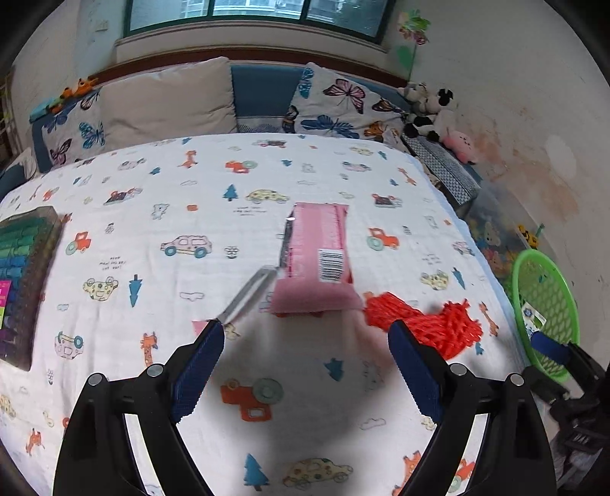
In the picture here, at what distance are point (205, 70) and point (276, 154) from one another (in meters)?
0.74

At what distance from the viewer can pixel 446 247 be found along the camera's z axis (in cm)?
29.3

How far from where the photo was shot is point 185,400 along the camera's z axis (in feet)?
0.21

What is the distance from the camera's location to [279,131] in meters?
0.96

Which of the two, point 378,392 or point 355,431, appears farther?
point 378,392

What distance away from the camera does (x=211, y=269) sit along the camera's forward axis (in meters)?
0.21

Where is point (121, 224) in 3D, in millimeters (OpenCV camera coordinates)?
(-214, -42, 212)

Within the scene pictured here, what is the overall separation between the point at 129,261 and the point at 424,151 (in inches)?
49.71

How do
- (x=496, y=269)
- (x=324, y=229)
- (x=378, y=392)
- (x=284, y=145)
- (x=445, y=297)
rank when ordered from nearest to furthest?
(x=378, y=392) < (x=324, y=229) < (x=445, y=297) < (x=284, y=145) < (x=496, y=269)

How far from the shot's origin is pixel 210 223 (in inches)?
9.35

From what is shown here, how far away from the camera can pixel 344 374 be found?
0.565 ft

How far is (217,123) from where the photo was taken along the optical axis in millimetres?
783

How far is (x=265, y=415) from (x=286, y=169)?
0.30 metres

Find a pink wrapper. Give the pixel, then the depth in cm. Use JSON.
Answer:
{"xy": [320, 244], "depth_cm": 20.9}

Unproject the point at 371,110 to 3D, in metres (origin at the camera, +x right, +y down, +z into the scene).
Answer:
(0.317, -0.710, 0.924)

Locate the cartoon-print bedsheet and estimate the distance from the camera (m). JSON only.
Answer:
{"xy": [152, 267], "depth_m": 0.193}

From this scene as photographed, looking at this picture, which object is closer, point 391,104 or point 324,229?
point 324,229

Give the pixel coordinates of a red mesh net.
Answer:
(423, 324)

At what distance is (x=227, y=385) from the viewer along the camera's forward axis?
0.15 m

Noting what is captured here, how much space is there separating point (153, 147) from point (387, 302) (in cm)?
42.5

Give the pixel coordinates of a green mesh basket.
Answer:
(549, 305)
